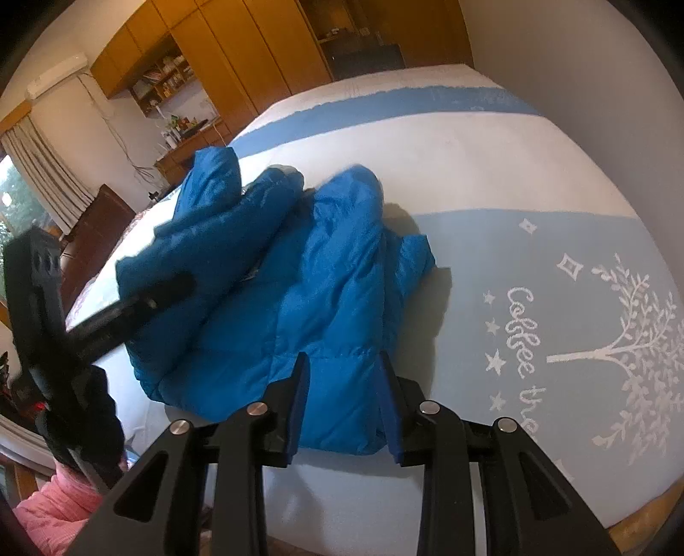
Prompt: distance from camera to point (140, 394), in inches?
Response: ~9.8 in

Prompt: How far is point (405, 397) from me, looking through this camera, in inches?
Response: ~3.4 in

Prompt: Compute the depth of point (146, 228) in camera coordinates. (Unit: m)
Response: ~0.652 m

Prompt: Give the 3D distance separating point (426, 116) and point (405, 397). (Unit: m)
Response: ~0.566 m

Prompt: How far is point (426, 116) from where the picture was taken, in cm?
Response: ~44.7 cm

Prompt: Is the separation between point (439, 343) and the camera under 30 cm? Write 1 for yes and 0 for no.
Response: 1

